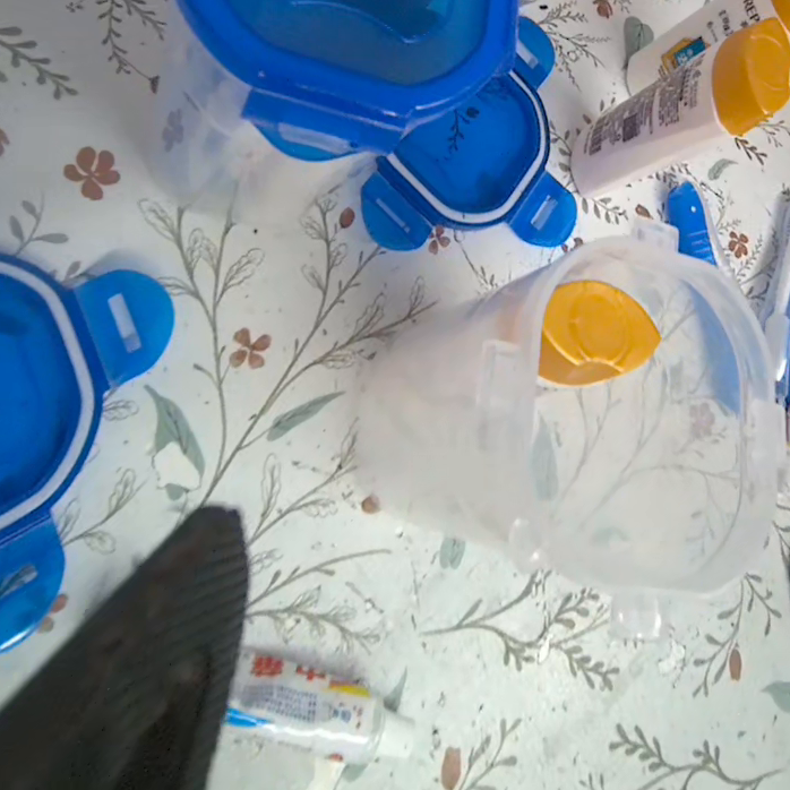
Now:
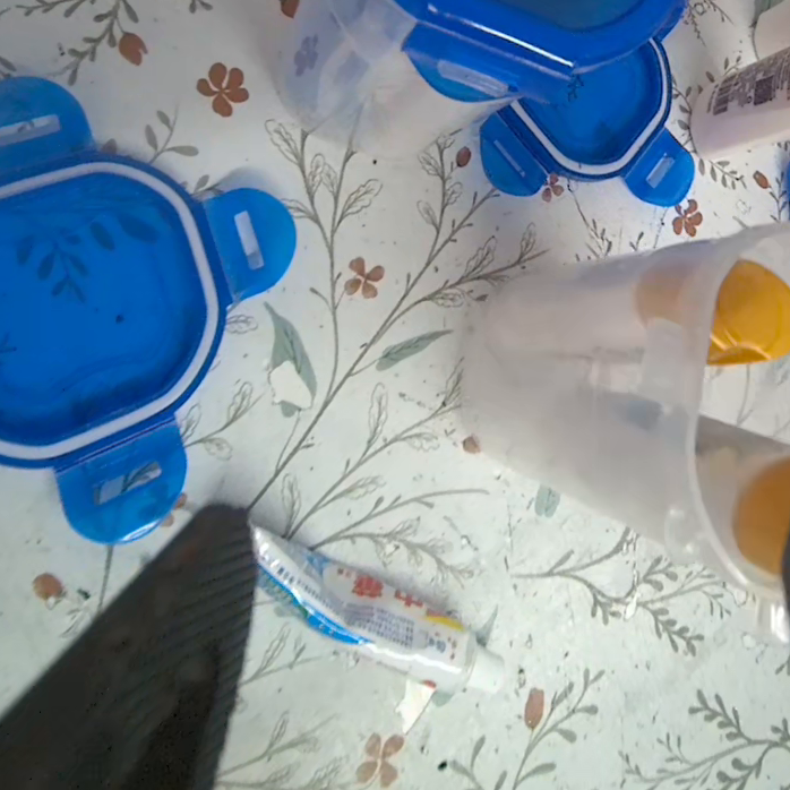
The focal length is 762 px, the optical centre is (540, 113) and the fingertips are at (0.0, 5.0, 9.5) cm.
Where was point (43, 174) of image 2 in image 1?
out of view
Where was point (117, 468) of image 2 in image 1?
out of view
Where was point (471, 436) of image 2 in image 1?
[369, 496]
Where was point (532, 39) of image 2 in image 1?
[366, 97]
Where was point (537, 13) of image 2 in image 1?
[368, 73]
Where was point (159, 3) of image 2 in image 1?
[20, 93]
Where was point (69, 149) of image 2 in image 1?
out of view
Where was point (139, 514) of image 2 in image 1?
[15, 621]
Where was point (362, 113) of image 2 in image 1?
[238, 184]
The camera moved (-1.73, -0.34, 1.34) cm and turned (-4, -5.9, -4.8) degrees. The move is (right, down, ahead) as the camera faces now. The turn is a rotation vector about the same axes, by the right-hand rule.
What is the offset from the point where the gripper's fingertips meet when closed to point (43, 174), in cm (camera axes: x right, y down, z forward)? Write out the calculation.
In image 1: out of view, so can't triangulate
Depth by eye: about 22.9 cm
Right of the camera = (x - centre x) * depth / focal length = (43 - 540) * 22.9 / 762 = -14.9 cm
Down from the camera = (y - centre y) * depth / focal length = (174 - 113) * 22.9 / 762 = 1.8 cm
Offset = (right, down, depth) - fingertips = (-14.9, 1.8, 22.9) - (0.0, 5.0, 9.5) = (-14.9, -3.2, 13.4) cm
Would the fingertips close on that exact spot? no
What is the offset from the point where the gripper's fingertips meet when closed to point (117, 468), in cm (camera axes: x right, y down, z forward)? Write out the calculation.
In image 1: out of view, so can't triangulate
Depth by eye: about 21.8 cm
Right of the camera: about -12.1 cm
Down from the camera: about 9.5 cm
Offset = (right, down, depth) - fingertips = (-12.1, 9.5, 21.8) - (0.0, 5.0, 9.5) = (-12.1, 4.5, 12.3) cm
Would the fingertips close on that exact spot? no
